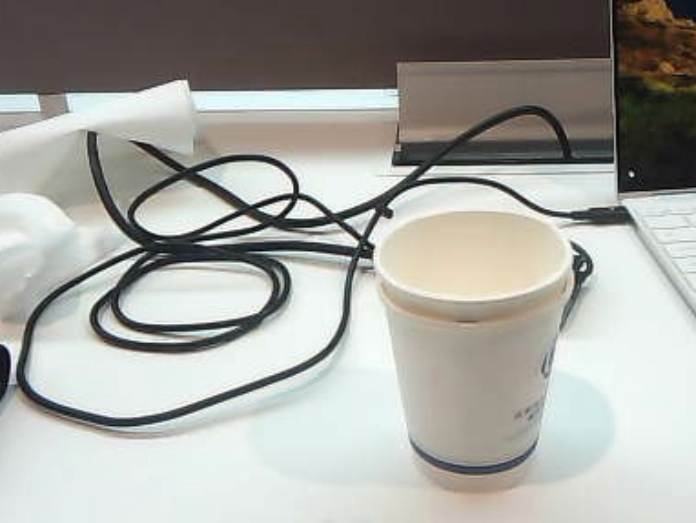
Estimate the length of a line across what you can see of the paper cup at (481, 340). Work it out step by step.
Real size ≈ 10.7 cm
Opposite edges: (481, 212), (481, 485)
Size in the image = 485 - 212 = 273 px
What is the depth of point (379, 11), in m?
0.699
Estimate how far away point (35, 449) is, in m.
0.355
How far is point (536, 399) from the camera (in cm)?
31.1
